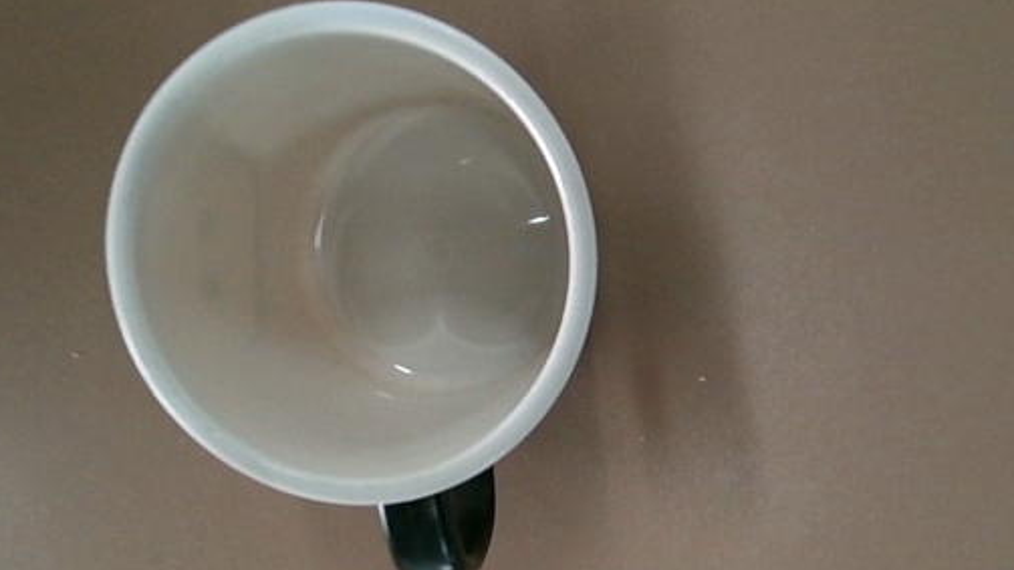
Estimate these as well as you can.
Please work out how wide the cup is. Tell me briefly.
0.097 m or so.
